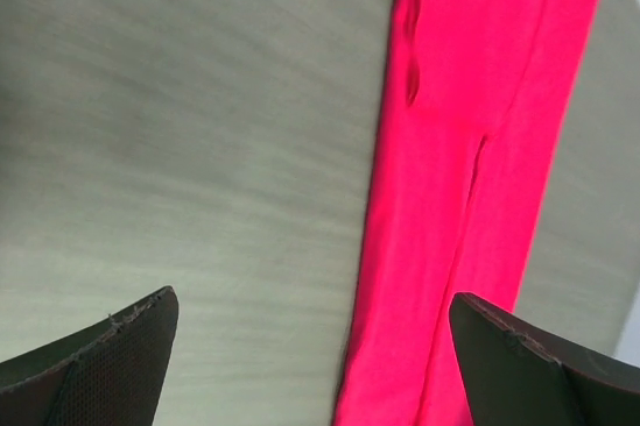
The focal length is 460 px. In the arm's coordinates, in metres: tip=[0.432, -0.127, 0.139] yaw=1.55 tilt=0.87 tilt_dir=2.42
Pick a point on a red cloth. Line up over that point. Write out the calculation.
Red cloth: pixel (487, 34)
Spot straight below the gripper: (179, 230)
Gap right in the image ≈ 0.239 m
Gap up in the image ≈ 0.121 m
Image right, in the arm's axes = (cos(yaw), sin(yaw)) = (cos(1.55), sin(1.55)) = (0.021, 1.000)
Image up, in the arm's axes = (-sin(yaw), cos(yaw)) = (-1.000, 0.021)
Move = gap right * image right + gap up * image up = 0.239 * (0.021, 1.000) + 0.121 * (-1.000, 0.021) = (-0.116, 0.242) m
New position = tip + move = (0.432, -0.127) + (-0.116, 0.242) = (0.316, 0.115) m
Distance to move = sqrt((-0.116)^2 + 0.242^2) = 0.268 m
Lined up already (within 0.02 m)? 0.268 >= 0.02, so no
